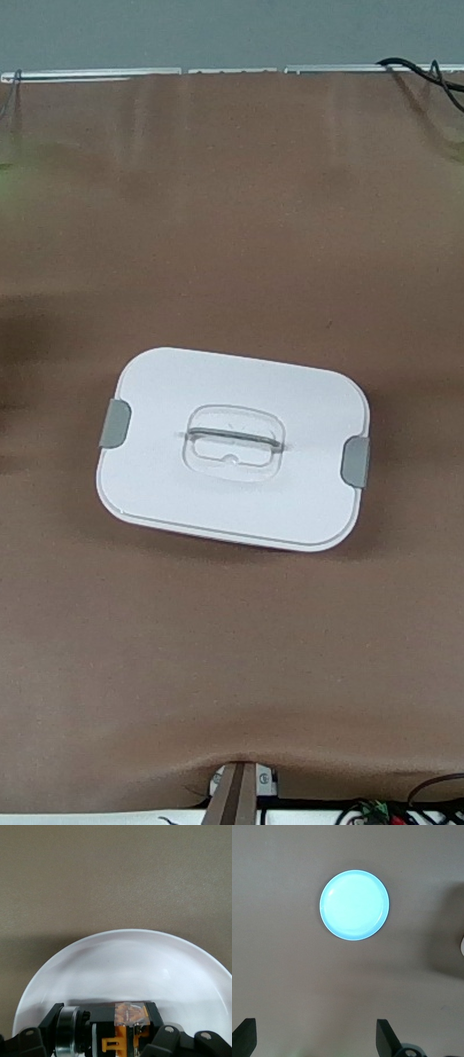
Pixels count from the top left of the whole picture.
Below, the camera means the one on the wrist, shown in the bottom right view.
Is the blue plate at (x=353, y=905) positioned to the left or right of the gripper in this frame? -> Right.
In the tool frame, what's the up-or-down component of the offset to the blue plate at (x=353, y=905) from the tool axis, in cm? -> 16.0 cm up.
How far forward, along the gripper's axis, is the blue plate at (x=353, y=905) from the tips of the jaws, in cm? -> 41.2 cm.
